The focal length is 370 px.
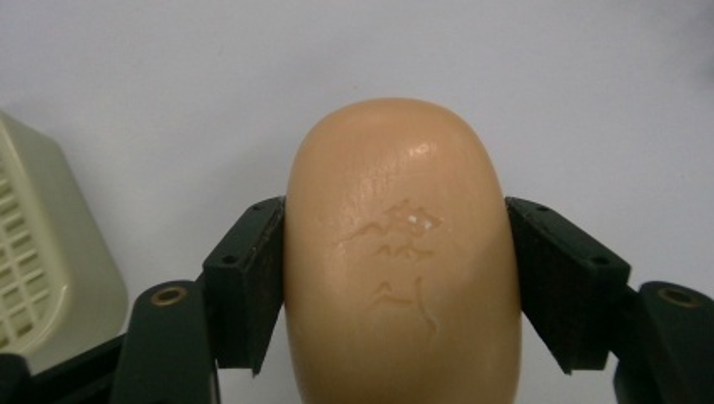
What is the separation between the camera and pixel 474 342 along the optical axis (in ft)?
0.24

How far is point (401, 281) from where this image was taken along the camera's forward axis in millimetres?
74

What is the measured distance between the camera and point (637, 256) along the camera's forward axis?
167 mm

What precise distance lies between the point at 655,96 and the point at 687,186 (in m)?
0.05

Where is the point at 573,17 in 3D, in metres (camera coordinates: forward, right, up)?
(0.218, 0.130, 0.111)

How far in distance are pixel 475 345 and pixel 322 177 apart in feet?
0.16

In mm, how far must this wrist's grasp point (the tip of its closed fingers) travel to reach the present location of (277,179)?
85

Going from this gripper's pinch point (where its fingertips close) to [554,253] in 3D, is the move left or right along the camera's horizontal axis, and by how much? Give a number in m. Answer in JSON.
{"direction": "right", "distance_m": 0.031}

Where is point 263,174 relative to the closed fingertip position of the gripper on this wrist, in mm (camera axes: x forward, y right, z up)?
(67, -56, 21)

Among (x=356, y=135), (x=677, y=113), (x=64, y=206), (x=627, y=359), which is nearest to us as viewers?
(x=627, y=359)

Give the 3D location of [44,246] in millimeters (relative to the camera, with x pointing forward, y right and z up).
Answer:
(135, -116, -16)

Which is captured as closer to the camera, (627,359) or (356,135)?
(627,359)

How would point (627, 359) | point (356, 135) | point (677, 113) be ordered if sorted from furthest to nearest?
1. point (677, 113)
2. point (356, 135)
3. point (627, 359)

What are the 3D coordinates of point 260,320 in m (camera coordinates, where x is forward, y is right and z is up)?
(0.073, -0.020, -0.024)

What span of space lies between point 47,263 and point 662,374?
0.578 ft

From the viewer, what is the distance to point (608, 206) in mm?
175

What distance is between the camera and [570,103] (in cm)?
19.6

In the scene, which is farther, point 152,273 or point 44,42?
point 44,42

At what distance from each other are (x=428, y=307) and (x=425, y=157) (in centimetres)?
3.2

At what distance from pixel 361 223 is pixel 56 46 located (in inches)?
9.34

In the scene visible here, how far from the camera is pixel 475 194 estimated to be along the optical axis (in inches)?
3.16

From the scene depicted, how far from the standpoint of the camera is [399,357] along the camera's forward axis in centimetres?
7.2

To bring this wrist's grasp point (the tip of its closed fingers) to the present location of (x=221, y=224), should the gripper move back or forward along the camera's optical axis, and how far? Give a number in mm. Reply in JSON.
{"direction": "forward", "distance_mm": 58}

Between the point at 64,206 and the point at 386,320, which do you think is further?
the point at 64,206

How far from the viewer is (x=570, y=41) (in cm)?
21.2

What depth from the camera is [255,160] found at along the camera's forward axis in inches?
7.21

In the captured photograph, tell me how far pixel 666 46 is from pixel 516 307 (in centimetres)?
22.5
